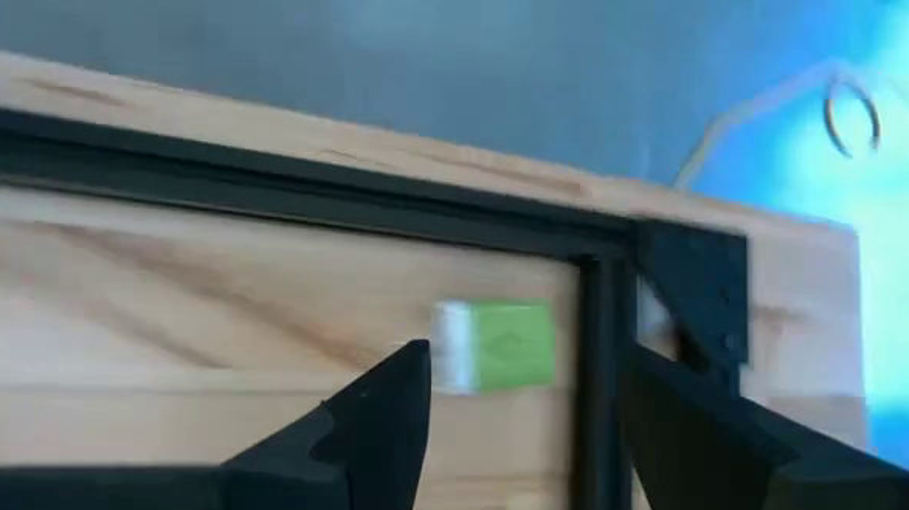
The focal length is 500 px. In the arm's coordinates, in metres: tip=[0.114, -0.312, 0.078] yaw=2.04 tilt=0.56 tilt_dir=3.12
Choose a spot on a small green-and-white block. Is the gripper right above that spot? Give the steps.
Small green-and-white block: at (497, 344)
Spot straight below the gripper: (436, 351)
Error right in the picture: about 0.025 m
Error up in the picture: about 0.003 m
Picture right, in the arm's axes = (cos(yaw), sin(yaw)) = (cos(2.04), sin(2.04)) = (-0.452, 0.892)
Picture up, in the arm's axes = (-sin(yaw), cos(yaw)) = (-0.892, -0.452)
Move = error right * picture right + error up * picture up = 0.025 * (-0.452, 0.892) + 0.003 * (-0.892, -0.452) = (-0.014, 0.021) m
Target = tip + move = (0.114, -0.312) + (-0.014, 0.021) = (0.100, -0.291) m
Distance to move = sqrt((-0.014)^2 + 0.021^2) = 0.025 m
Lined up (within 0.02 m)? 0.025 >= 0.02, so no
